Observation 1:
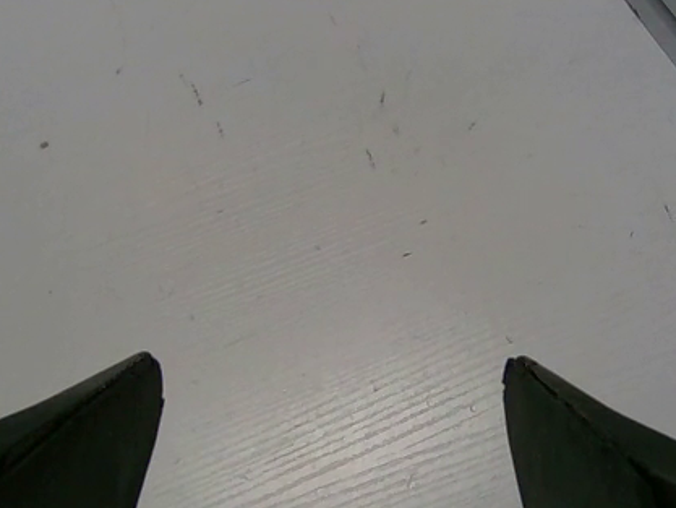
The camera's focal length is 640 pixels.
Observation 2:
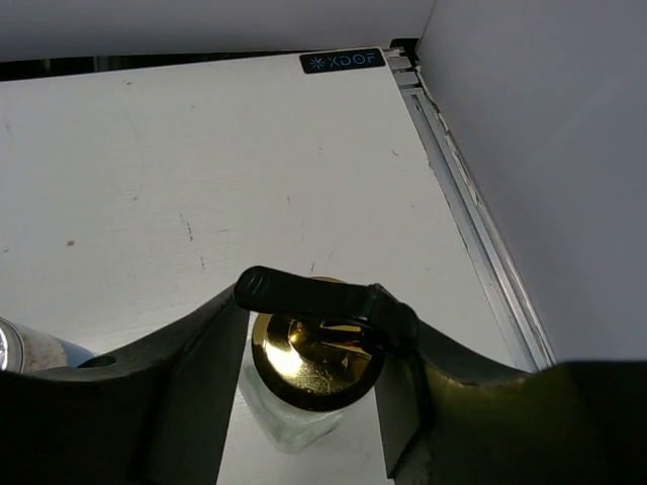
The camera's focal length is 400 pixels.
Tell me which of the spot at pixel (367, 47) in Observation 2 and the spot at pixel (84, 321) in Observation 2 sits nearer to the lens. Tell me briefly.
The spot at pixel (84, 321) in Observation 2, I think.

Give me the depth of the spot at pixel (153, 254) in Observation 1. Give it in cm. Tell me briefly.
I'd say 39.0cm.

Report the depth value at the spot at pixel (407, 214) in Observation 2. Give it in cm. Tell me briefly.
Around 42.8cm.

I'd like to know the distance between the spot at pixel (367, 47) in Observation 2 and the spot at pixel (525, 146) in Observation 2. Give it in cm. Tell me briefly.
Close to 25.2cm.

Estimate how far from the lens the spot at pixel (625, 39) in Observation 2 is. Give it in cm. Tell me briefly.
Somewhere near 29.1cm.

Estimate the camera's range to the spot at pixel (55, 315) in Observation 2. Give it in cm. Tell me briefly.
The camera is 34.9cm from the spot at pixel (55, 315) in Observation 2.

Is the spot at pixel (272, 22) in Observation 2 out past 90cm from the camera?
No.

